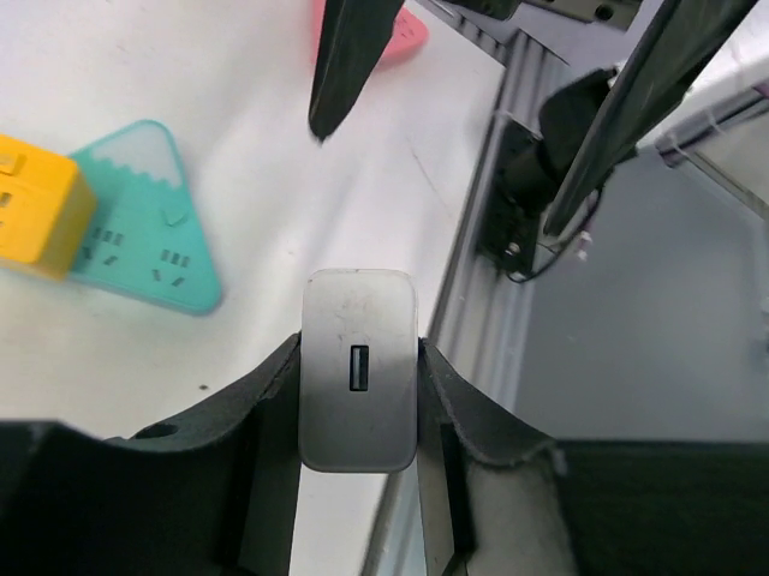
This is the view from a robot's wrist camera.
If this photo were printed as a transparency, would the teal mountain-shaped power strip appear on the right or left when viewed face-up?
Left
After a left-right mirror of this image, would the teal mountain-shaped power strip sit in the right or left half?
Right
